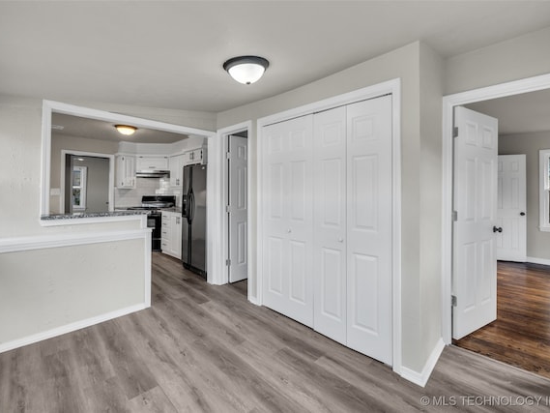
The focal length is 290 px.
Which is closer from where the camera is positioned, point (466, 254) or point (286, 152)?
point (466, 254)

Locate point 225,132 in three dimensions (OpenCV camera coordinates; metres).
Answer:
(-0.66, -0.99, 3.93)

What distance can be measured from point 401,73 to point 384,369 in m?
2.22

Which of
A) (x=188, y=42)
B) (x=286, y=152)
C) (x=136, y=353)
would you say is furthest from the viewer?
(x=286, y=152)

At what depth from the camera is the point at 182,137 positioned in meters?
5.89

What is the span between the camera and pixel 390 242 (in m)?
2.17

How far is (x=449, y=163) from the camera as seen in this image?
2.34m

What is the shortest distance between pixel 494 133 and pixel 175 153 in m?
5.71

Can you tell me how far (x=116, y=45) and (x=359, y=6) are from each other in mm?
1624

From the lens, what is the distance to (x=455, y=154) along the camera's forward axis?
2.38 meters

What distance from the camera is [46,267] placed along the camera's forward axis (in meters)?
2.79

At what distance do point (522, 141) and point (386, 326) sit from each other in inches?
208

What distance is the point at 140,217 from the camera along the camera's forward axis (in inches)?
132

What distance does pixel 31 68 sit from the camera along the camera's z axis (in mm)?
2353

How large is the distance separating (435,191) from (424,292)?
30.9 inches

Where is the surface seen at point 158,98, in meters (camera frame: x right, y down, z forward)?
(-1.26, -1.18, 3.20)

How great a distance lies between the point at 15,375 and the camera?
7.23 feet

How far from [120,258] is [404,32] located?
3.34 metres

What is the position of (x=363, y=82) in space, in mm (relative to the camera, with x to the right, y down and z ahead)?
(728, -1007, 2312)

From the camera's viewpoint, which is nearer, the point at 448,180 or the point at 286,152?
the point at 448,180

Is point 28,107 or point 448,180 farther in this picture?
point 28,107

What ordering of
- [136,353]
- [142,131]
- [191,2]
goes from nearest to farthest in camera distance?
[191,2]
[136,353]
[142,131]

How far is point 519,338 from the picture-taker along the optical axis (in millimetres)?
2503
